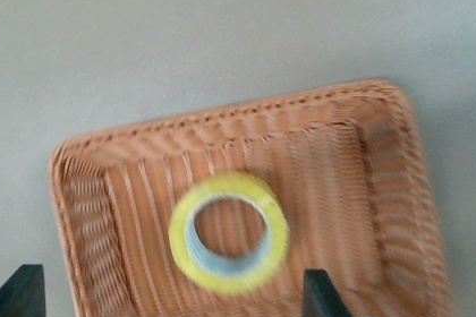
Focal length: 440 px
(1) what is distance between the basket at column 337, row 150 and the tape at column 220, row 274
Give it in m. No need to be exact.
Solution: Straight line: 0.17 meters.
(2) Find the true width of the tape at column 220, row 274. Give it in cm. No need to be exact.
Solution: I'd say 11 centimeters.
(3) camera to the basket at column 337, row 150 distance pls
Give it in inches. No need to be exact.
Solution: Roughly 18 inches.
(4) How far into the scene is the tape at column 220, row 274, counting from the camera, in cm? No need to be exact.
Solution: About 43 centimeters.
